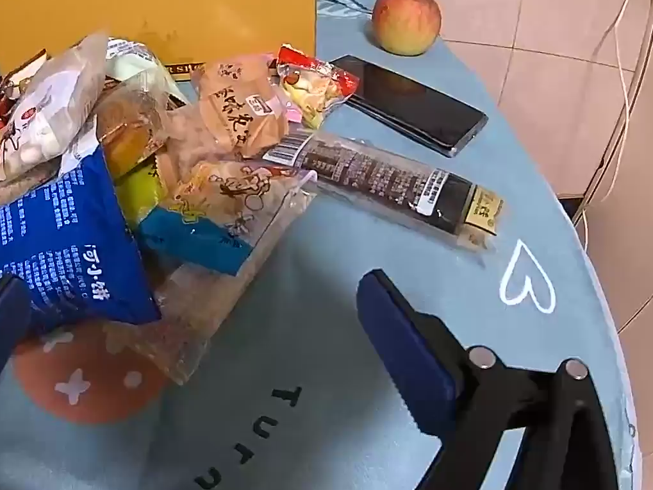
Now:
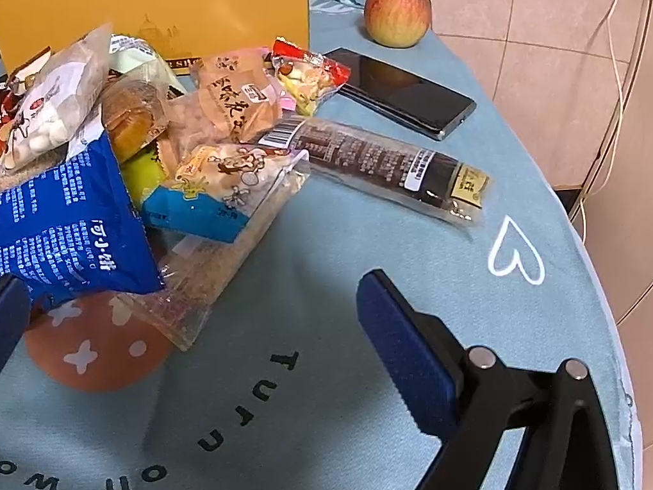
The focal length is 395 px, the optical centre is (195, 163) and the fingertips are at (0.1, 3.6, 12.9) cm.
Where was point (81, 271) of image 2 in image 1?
[72, 299]
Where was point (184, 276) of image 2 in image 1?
[182, 306]
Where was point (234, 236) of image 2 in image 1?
[236, 267]
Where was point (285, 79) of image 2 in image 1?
[291, 88]
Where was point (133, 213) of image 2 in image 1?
[128, 236]
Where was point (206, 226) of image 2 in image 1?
[206, 254]
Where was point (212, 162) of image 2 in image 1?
[214, 182]
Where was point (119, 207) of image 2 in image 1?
[113, 230]
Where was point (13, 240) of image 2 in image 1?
[0, 264]
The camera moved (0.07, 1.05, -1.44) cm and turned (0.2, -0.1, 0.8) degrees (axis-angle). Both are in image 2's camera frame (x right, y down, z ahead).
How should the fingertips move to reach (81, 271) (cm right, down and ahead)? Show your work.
Same point in image 1: (72, 299)
Lens distortion: too large to triangulate
Depth ≈ 17.2 cm
Right of the camera ≈ -5.3 cm
Down from the camera ≈ 5.0 cm
From the fingertips = (right, down, depth) - fingertips = (-5.3, 5.0, 17.2) - (0.1, 3.6, 12.9) = (-5.4, 1.4, 4.3) cm
If I closed now, would that point be between the fingertips? no
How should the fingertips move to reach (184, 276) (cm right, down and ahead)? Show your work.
Same point in image 1: (182, 306)
Lens distortion: too large to triangulate
Depth ≈ 18.0 cm
Right of the camera ≈ -0.5 cm
Down from the camera ≈ 5.3 cm
From the fingertips = (right, down, depth) - fingertips = (-0.5, 5.3, 18.0) - (0.1, 3.6, 12.9) = (-0.6, 1.7, 5.1) cm
If I closed now, would that point be between the fingertips? no
